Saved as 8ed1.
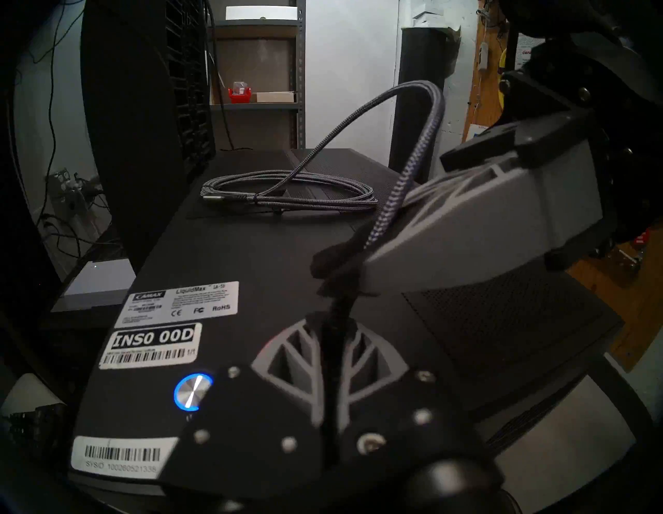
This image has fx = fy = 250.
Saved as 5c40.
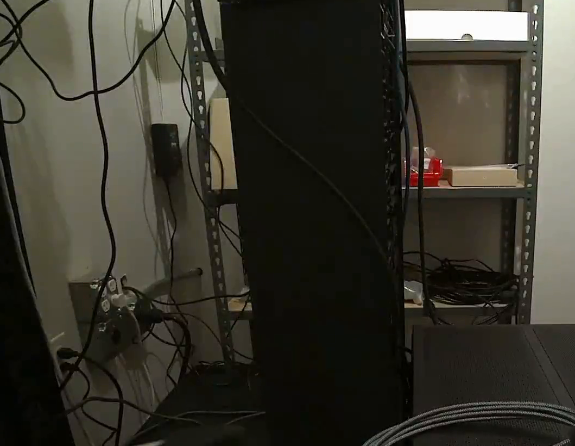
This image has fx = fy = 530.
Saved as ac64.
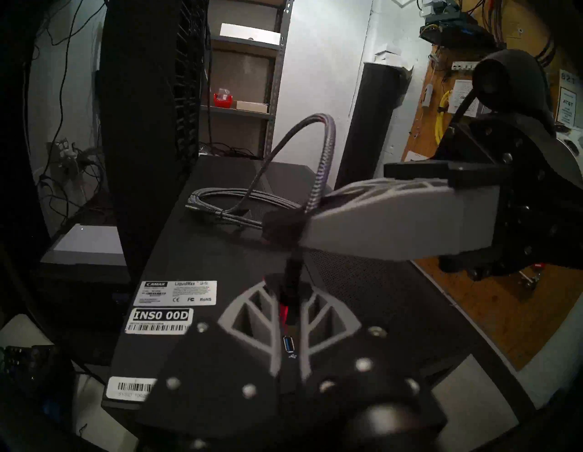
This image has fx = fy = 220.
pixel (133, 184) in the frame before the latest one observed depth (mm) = 1715
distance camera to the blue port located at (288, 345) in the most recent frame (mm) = 168
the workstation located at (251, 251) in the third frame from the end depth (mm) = 194
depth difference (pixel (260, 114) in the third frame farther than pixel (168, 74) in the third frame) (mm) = 958
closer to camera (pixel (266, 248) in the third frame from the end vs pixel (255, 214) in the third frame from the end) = pixel (266, 248) in the third frame from the end
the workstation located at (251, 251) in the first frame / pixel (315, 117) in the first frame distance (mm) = 1573
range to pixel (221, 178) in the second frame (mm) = 1623
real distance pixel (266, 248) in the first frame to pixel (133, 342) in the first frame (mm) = 111
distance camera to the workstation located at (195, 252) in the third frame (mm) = 246
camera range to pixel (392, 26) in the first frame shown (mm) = 1331
